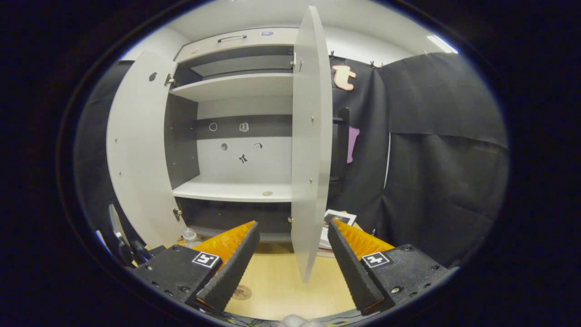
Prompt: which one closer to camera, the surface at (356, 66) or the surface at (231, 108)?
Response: The surface at (231, 108) is nearer.

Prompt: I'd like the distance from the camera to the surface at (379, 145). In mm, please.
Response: Approximately 923 millimeters.

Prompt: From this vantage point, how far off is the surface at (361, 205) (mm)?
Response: Looks like 1041 millimeters.

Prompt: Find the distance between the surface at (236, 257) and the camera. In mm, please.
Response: 78 millimeters.

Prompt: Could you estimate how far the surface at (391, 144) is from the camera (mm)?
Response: I'd estimate 869 millimeters.

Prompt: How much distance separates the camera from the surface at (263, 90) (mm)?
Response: It's about 464 millimeters away.

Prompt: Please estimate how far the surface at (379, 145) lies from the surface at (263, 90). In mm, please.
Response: 895 millimeters or so.

